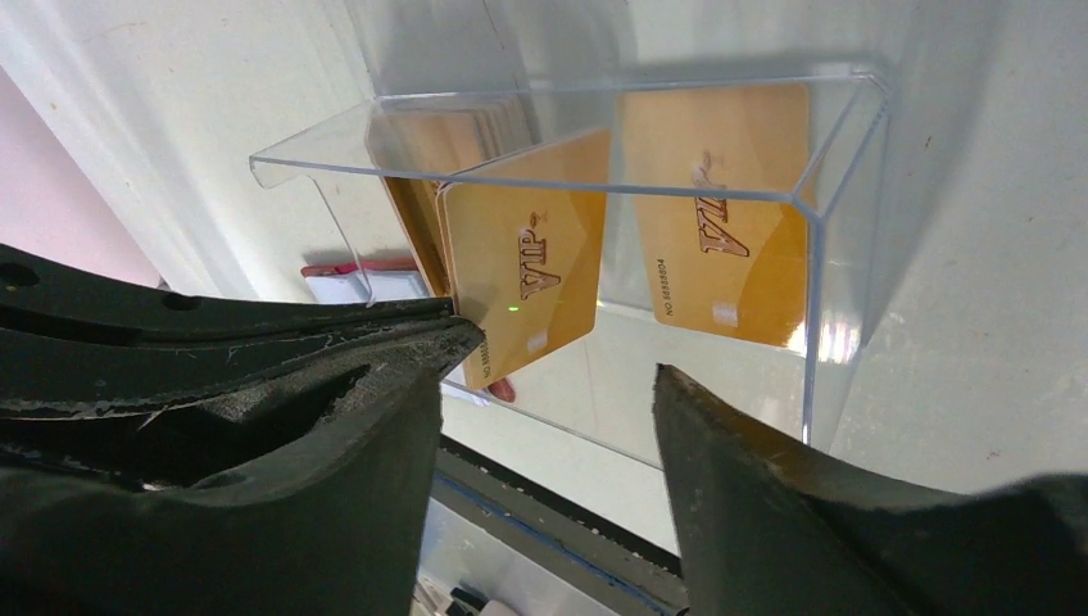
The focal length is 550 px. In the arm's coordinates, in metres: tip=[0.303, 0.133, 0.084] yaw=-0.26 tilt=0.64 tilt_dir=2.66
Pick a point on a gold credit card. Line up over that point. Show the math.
Gold credit card: pixel (712, 137)
Spot straight below the gripper: (659, 254)
Gap right in the image: about 0.010 m
Gap up in the image: about 0.045 m
Image right, in the arm's axes = (cos(yaw), sin(yaw)) = (cos(-0.26), sin(-0.26)) = (0.966, -0.257)
Image up, in the arm's axes = (-sin(yaw), cos(yaw)) = (0.257, 0.966)
Move = gap right * image right + gap up * image up = 0.010 * (0.966, -0.257) + 0.045 * (0.257, 0.966) = (0.021, 0.041) m
Target = tip + move = (0.303, 0.133) + (0.021, 0.041) = (0.324, 0.174) m
Distance to move = sqrt(0.021^2 + 0.041^2) = 0.046 m
Lined up before the move (within 0.02 m)? 0.046 >= 0.02, so no
